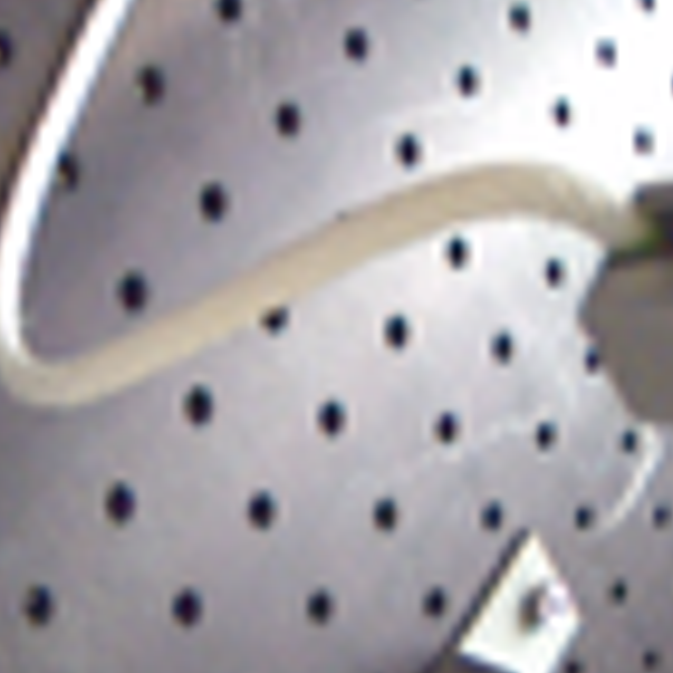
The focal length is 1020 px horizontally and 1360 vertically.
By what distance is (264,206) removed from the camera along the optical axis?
0.777ft

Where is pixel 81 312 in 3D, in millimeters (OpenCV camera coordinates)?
(-55, -4, 215)

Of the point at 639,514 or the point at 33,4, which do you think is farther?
the point at 639,514

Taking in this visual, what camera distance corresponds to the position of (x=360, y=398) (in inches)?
9.91

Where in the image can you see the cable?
(254,293)

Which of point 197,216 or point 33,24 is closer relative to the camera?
point 33,24

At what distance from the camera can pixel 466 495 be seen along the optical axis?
26.9 centimetres

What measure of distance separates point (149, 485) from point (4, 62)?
79 millimetres

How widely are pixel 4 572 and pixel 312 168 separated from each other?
0.101m

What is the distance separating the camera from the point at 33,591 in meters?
0.226

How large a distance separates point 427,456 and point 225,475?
5.7cm

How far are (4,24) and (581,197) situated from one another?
0.132 meters

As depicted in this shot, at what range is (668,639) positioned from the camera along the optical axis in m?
0.313

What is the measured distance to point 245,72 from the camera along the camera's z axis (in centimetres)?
23.3

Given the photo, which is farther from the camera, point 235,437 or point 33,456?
point 235,437

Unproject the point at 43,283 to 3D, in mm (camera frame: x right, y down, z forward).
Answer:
(-63, -8, 211)

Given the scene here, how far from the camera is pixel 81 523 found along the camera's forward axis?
216 mm

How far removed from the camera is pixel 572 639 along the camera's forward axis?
290mm
